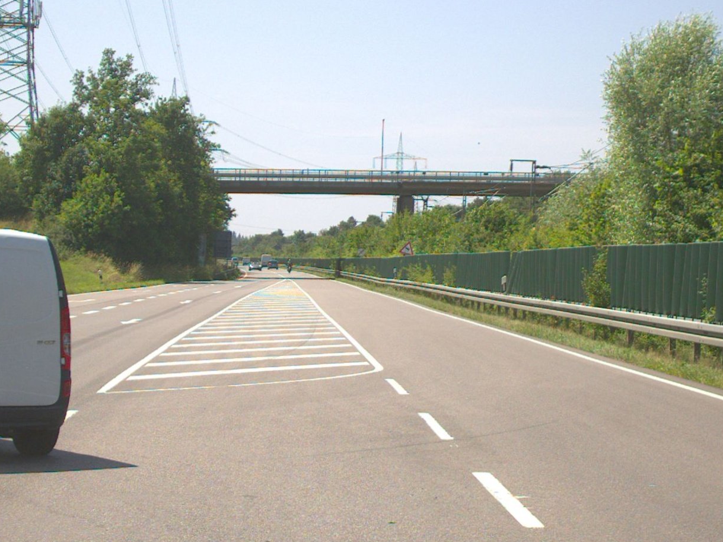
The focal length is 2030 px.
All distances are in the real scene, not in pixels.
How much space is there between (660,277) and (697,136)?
10147 mm

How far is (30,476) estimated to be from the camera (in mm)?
14230

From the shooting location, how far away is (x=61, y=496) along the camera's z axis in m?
13.2

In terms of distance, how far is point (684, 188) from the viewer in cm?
4615

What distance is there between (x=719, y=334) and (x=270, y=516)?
18.7m

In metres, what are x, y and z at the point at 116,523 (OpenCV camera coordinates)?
(-1.40, 1.44, 11.65)

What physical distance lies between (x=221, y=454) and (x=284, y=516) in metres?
3.84

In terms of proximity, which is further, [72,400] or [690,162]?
[690,162]

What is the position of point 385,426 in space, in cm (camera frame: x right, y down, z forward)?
(23, 144, 1904)

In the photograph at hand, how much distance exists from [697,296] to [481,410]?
1306cm

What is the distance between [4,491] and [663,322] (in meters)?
22.6

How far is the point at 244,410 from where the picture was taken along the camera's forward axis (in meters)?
20.7

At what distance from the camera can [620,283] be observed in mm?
40332

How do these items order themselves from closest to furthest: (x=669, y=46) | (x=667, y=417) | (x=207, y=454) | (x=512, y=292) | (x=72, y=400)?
(x=72, y=400)
(x=207, y=454)
(x=667, y=417)
(x=669, y=46)
(x=512, y=292)

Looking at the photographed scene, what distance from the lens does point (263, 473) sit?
47.7 feet

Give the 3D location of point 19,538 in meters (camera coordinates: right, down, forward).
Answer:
(-1.86, 1.45, 11.03)

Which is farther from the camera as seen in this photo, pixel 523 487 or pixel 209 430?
pixel 209 430

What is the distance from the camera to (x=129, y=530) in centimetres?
1149

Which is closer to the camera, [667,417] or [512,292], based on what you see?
[667,417]

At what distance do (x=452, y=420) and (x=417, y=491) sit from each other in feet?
20.0

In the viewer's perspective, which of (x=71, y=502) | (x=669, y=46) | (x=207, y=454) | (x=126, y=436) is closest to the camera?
(x=71, y=502)

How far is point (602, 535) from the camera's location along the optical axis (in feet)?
37.5

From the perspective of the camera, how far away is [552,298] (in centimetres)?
4911
